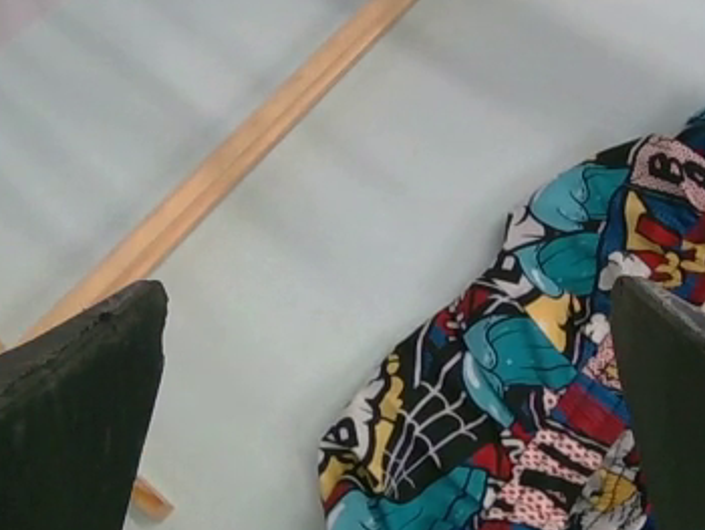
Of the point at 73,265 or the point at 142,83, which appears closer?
the point at 73,265

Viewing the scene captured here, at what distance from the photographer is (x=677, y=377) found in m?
0.113

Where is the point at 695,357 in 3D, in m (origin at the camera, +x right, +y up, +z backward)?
(0.047, -0.012, -0.105)

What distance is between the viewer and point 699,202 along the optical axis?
49.3cm

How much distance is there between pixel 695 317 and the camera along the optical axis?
118 mm

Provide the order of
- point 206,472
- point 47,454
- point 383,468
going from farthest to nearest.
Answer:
1. point 206,472
2. point 383,468
3. point 47,454

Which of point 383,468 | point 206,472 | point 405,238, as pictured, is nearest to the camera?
point 383,468

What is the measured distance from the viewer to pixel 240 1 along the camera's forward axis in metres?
0.689

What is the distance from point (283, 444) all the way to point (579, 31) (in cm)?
40.4

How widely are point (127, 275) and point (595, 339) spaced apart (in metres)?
0.325

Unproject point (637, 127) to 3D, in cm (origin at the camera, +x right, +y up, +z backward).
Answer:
(21.9, 10.6, -58.6)

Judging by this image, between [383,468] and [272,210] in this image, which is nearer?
[383,468]

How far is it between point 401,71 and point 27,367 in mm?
567

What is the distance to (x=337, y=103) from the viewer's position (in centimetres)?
63.1

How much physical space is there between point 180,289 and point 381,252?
0.149 metres

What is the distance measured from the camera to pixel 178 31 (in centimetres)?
68.3

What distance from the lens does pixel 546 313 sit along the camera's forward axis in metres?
0.498

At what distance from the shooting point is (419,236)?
1.879ft

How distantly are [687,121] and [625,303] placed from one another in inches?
19.79

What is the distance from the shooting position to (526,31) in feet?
2.092

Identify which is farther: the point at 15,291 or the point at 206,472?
the point at 15,291

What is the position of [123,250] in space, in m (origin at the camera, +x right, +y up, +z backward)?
(-0.161, 0.011, -0.557)

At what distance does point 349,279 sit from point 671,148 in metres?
0.242
